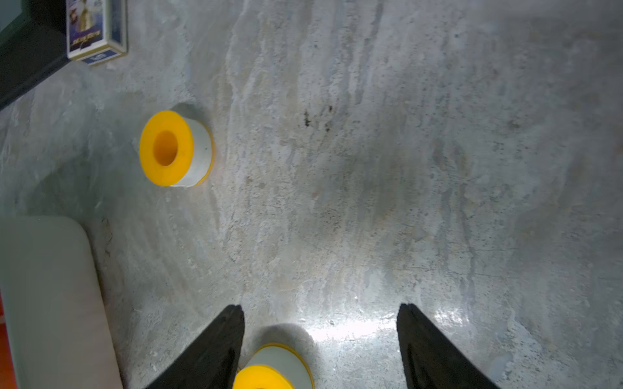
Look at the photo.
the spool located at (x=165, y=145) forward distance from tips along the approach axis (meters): 0.117
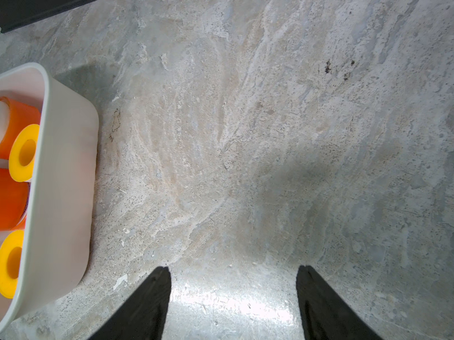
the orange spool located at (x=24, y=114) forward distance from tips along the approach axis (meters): 0.158
